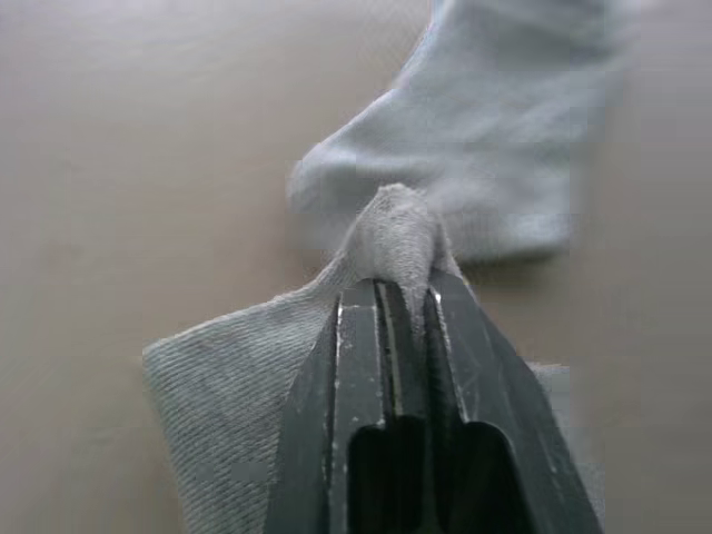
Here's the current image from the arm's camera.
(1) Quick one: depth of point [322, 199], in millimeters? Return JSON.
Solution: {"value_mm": 130}
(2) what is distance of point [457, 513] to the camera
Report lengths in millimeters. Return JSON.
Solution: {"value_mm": 61}
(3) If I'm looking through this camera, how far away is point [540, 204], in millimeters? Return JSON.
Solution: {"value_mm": 132}
